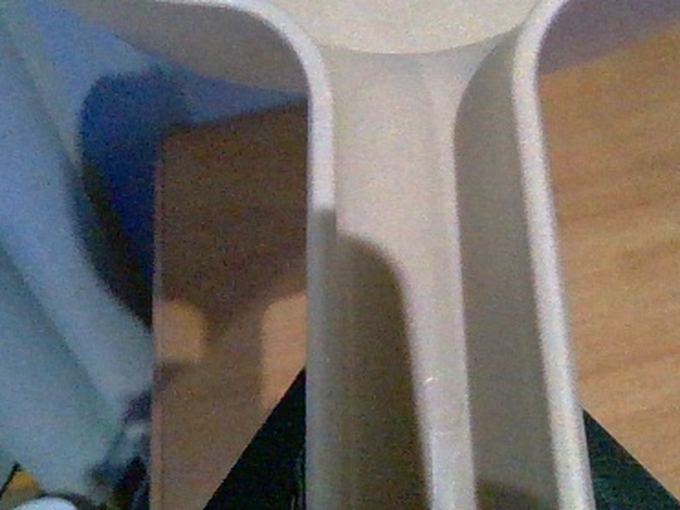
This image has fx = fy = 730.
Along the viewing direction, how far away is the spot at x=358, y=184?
Maybe 9.6 cm.
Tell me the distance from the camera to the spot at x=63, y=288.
It's 57.1 cm away.
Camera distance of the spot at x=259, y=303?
43.4 cm.
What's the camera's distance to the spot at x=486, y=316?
Around 8.9 cm.
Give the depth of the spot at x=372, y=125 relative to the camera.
The spot at x=372, y=125 sits about 10.3 cm away.
